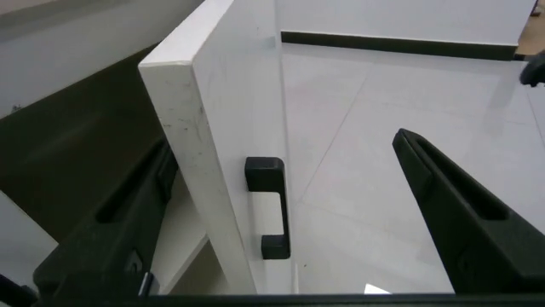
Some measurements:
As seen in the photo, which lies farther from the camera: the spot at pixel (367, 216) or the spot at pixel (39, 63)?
the spot at pixel (367, 216)
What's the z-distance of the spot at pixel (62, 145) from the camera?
0.236 m
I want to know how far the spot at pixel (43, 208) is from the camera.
0.233 m
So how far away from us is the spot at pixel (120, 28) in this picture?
0.255 m
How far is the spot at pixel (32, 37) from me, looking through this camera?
0.196 m
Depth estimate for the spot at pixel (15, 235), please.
0.214 m
